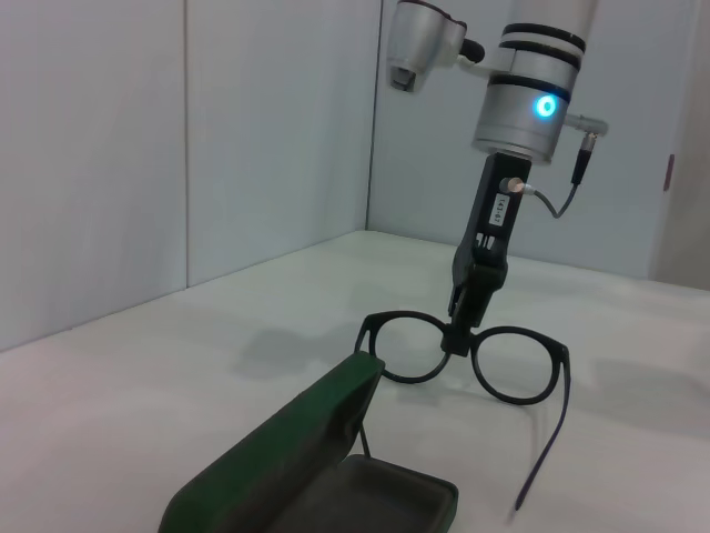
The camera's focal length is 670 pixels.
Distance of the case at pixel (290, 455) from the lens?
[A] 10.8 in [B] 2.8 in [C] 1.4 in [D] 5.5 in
[A]
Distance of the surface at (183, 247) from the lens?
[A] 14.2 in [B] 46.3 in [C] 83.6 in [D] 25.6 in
[D]
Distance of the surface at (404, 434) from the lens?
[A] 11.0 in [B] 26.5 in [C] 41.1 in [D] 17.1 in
[D]
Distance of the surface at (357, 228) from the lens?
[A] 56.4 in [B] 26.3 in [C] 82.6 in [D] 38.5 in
[D]
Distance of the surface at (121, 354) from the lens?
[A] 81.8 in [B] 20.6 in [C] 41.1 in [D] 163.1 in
[B]
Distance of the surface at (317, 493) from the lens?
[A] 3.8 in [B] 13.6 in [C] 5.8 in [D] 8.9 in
[B]
